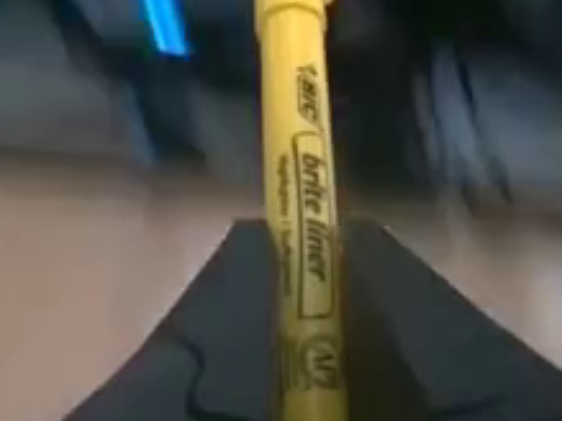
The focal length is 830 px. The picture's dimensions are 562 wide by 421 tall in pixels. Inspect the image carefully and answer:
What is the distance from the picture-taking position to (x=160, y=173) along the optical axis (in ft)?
1.867

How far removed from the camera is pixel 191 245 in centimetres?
47.9

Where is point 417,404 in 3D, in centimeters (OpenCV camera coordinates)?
(1.1, 1.5, 6.9)

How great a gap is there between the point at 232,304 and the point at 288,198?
0.025m

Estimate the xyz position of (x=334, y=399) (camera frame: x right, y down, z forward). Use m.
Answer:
(0.005, 0.019, 0.090)

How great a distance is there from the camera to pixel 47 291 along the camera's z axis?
41.0cm

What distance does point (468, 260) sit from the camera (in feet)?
1.672

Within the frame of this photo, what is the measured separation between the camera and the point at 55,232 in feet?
1.538

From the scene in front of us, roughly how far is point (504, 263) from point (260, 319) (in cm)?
45.9

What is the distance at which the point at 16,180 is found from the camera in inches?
20.56

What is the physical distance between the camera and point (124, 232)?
1.577 ft

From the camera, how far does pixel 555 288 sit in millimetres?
494

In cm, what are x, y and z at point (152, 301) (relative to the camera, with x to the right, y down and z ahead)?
(-6.4, 4.4, 41.8)

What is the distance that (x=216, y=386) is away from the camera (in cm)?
6.6

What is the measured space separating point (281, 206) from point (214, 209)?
0.427 metres
